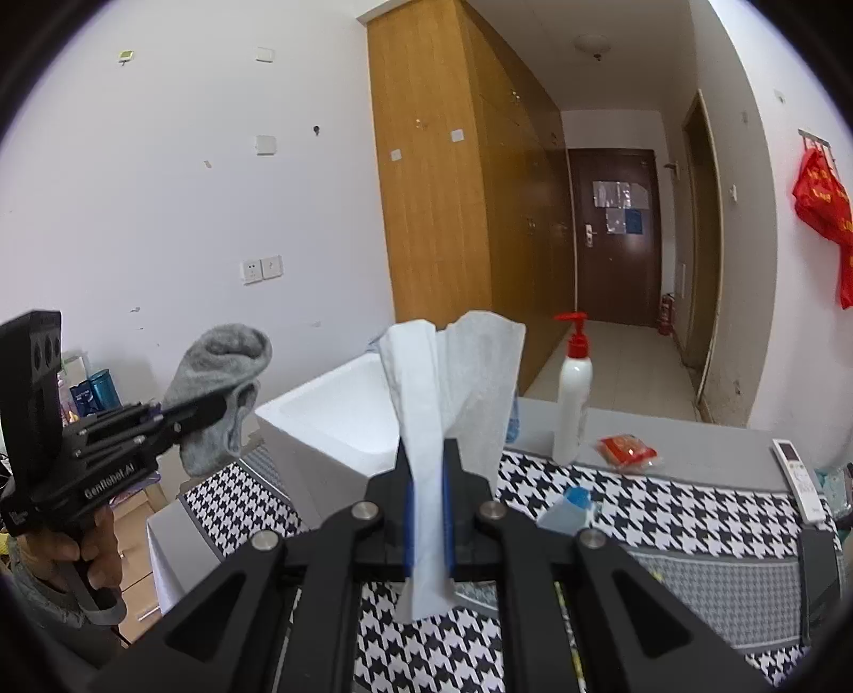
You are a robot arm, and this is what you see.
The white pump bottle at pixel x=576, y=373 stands 15.9cm high.
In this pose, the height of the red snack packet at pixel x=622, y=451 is 2.7cm.
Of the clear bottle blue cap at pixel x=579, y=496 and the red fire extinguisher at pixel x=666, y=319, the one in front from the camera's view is the clear bottle blue cap.
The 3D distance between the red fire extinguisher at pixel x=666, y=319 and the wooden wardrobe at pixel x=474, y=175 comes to 285.1cm.
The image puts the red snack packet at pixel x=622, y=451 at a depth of 37.0cm.
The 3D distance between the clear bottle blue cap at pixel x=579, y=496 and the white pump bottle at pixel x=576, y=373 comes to 16.0cm.
